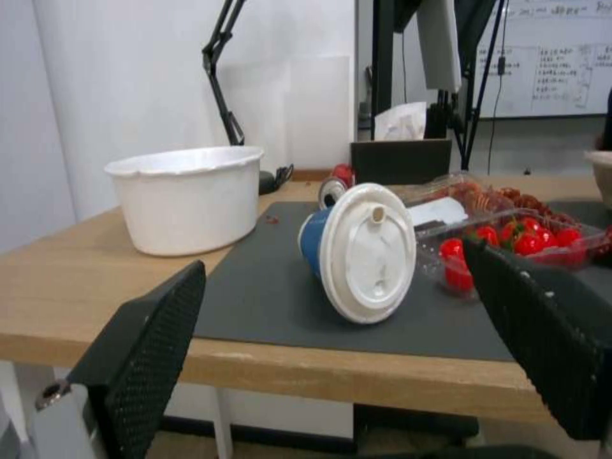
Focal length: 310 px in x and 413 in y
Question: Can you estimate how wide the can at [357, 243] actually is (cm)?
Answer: Probably around 8.6 cm.

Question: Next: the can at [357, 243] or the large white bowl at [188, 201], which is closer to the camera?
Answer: Closer: the can

